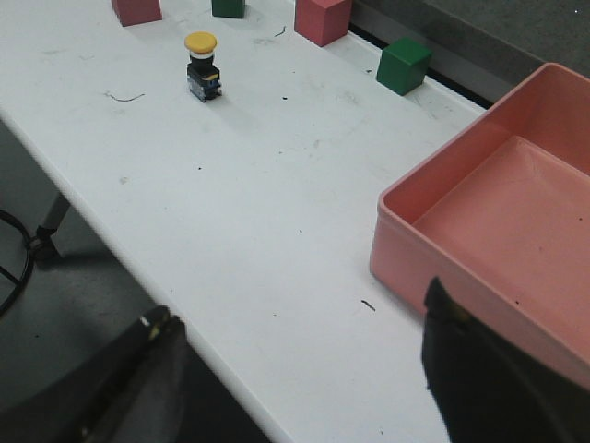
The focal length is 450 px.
Prompt: how far is the pink bin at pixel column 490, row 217 off the gripper centerline, left or right?
[A] left: 20.8 cm
[B] right: 20.8 cm
Response: [B]

